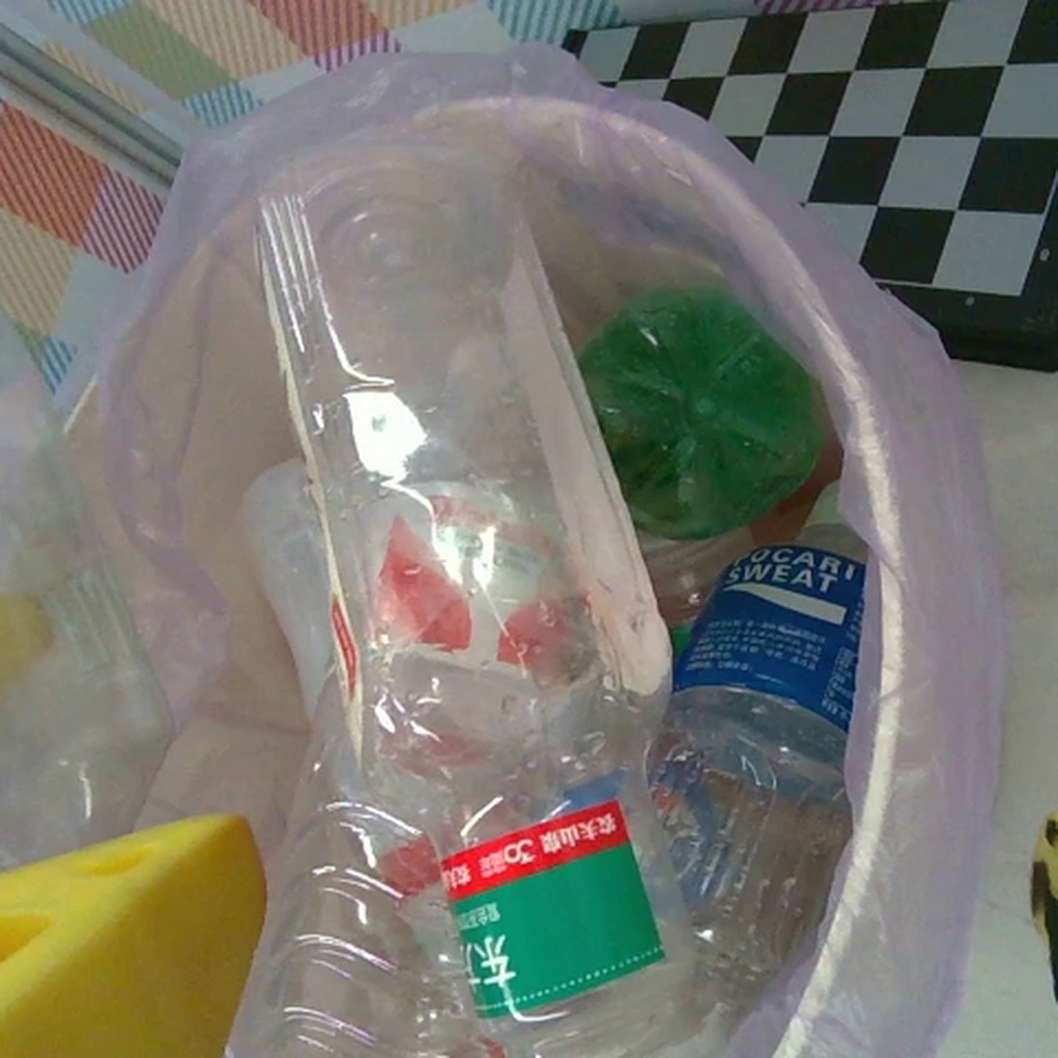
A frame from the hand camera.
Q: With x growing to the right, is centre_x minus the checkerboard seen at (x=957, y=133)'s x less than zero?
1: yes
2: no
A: 1
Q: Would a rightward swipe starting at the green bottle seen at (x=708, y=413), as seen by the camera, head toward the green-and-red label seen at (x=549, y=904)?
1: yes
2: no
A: 2
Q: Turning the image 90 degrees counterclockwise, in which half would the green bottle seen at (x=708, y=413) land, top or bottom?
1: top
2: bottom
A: 1
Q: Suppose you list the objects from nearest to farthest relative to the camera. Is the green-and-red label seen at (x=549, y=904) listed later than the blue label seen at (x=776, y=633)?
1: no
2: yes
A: 1
